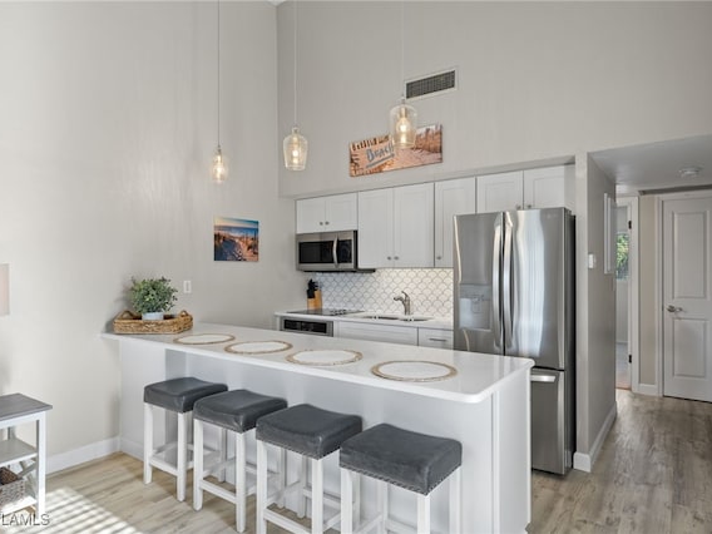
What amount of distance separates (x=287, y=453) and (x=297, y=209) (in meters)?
2.88

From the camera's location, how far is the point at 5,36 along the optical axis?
2936 millimetres

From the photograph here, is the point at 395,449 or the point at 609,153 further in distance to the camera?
the point at 609,153

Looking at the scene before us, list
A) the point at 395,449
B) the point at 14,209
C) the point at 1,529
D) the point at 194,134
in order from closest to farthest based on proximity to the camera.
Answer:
the point at 395,449
the point at 1,529
the point at 14,209
the point at 194,134

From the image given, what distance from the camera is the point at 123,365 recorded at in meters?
3.44

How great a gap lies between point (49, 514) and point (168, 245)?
1.95 meters

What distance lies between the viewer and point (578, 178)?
3080 millimetres

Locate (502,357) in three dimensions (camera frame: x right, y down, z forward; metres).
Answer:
(0.74, 0.46, 2.35)

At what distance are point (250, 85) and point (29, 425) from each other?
3288 mm

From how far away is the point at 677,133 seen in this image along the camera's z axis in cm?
272

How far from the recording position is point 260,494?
2328mm

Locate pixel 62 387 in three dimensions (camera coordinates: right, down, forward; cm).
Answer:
(-198, 81, 318)

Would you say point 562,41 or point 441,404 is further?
point 562,41

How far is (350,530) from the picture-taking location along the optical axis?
1988mm

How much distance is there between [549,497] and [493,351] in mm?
926

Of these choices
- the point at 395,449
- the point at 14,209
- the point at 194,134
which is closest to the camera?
the point at 395,449

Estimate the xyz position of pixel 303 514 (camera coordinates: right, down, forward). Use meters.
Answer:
(-0.28, 1.32, 2.50)

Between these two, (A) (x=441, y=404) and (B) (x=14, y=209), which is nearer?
(A) (x=441, y=404)

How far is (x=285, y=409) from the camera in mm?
2479

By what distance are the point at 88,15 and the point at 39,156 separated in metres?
1.08

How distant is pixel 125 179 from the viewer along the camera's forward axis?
3.52m

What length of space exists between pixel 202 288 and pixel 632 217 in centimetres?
442

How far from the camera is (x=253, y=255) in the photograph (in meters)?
4.52
